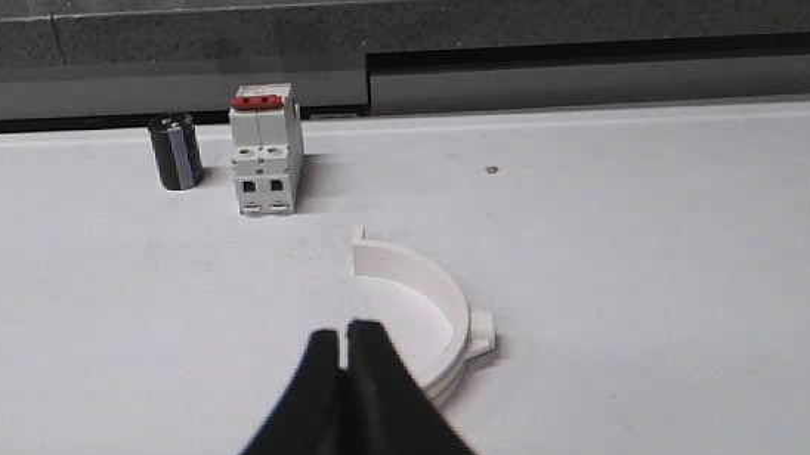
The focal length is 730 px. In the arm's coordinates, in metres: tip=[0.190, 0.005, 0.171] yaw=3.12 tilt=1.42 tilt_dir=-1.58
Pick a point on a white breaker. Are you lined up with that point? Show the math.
White breaker: at (266, 157)
Spot straight below the gripper: below the image
Offset right in the image ~ -0.060 m
Offset up in the image ~ 0.313 m
Image right, in the arm's axes = (cos(yaw), sin(yaw)) = (cos(3.12), sin(3.12)) = (-1.000, 0.022)
Image up, in the arm's axes = (-sin(yaw), cos(yaw)) = (-0.022, -1.000)
Move = offset right * image right + offset up * image up = -0.060 * (-1.000, 0.022) + 0.313 * (-0.022, -1.000) = (0.053, -0.314) m
Target = tip + move = (0.190, 0.005) + (0.053, -0.314) = (0.243, -0.309) m
Distance to move = sqrt(0.053**2 + (-0.314)**2) = 0.318 m
Lined up (within 0.02 m)? 0.318 >= 0.02, so no
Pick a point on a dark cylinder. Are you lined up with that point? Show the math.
Dark cylinder: at (172, 130)
Spot straight below the gripper: below the image
Offset right in the image ~ -0.126 m
Offset up in the image ~ 0.351 m
Image right, in the arm's axes = (cos(yaw), sin(yaw)) = (cos(3.12), sin(3.12)) = (-1.000, 0.022)
Image up, in the arm's axes = (-sin(yaw), cos(yaw)) = (-0.022, -1.000)
Move = offset right * image right + offset up * image up = -0.126 * (-1.000, 0.022) + 0.351 * (-0.022, -1.000) = (0.118, -0.354) m
Target = tip + move = (0.190, 0.005) + (0.118, -0.354) = (0.308, -0.349) m
Distance to move = sqrt(0.118**2 + (-0.354)**2) = 0.373 m
Lined up (within 0.02 m)? 0.373 >= 0.02, so no
